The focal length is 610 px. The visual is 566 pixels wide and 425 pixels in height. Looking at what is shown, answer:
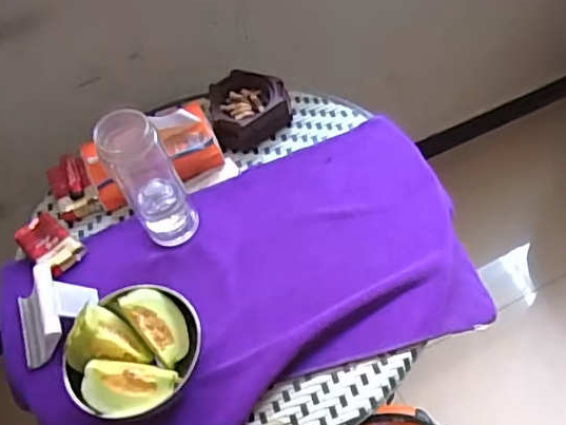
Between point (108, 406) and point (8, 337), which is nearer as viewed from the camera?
point (108, 406)

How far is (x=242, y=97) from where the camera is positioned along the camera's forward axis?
0.909 metres

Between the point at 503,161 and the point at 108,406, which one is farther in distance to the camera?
the point at 503,161

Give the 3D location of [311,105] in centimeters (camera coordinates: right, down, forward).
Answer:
(4.4, -16.2, 92.2)

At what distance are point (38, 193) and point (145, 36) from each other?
0.353 meters

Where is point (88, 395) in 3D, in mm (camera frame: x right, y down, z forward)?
(-195, 185, 628)

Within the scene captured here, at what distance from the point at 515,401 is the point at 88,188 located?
1.054m

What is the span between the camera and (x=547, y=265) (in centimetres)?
192.0

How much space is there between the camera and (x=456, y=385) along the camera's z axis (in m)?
1.369

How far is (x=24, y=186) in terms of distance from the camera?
3.638 ft

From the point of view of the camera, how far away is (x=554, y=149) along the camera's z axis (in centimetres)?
175.3

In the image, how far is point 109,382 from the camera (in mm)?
636

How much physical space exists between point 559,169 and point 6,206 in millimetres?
1498

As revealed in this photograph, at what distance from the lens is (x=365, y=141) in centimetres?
85.7

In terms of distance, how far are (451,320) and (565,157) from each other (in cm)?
126.2

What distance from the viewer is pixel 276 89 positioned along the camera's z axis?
0.888 metres

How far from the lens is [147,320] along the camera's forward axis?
0.690 metres

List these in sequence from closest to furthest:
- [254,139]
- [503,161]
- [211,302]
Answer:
1. [211,302]
2. [254,139]
3. [503,161]

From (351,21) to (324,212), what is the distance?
0.606 meters

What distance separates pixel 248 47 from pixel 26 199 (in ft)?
1.588

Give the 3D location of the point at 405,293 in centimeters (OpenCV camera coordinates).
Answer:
(14.7, 9.8, 72.0)

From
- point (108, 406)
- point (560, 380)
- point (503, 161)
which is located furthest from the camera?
point (503, 161)
